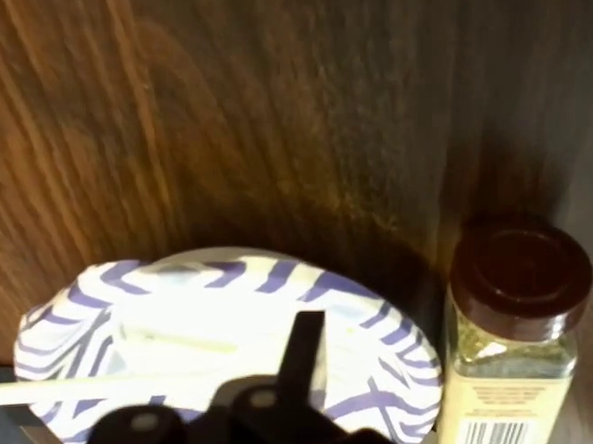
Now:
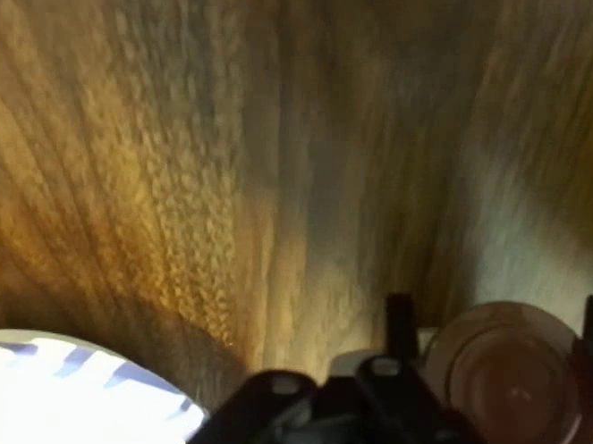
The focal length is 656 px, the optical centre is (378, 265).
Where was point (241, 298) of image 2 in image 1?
[413, 219]
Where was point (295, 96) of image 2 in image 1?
[474, 10]
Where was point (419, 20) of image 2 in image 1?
out of view
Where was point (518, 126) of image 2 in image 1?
out of view
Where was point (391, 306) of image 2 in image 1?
moved
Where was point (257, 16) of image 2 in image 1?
out of view
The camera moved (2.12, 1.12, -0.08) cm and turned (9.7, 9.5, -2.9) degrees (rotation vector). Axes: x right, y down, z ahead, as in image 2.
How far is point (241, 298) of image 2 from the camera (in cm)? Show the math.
Same point in image 1: (413, 219)
Lens distortion: small
Corrected for the turn = (413, 219) rotated by (-9.7, -9.5, 2.9) degrees = (303, 330)
Disparity in x = 303 - 241 = 62 px
Pixels from centre = 303 - 378 = -75 px
Depth = (focal length * move right - pixels from centre * move ahead) / disparity = (656 * 2.12 - (-75) * (-0.08)) / 62 = (1390.72 - 6) / 62 = 1384.72 / 62 = 22.3 cm
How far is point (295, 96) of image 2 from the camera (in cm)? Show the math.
Same point in image 1: (474, 10)
Lens distortion: small
Corrected for the turn = (474, 10) rotated by (-9.7, -9.5, 2.9) degrees = (372, 135)
Disparity in x = 372 - 295 = 77 px
Pixels from centre = 372 - 378 = -6 px
Depth = (focal length * move right - pixels from centre * move ahead) / disparity = (656 * 2.12 - (-6) * (-0.08)) / 77 = (1390.72 - 0.48) / 77 = 1390.24 / 77 = 18.1 cm
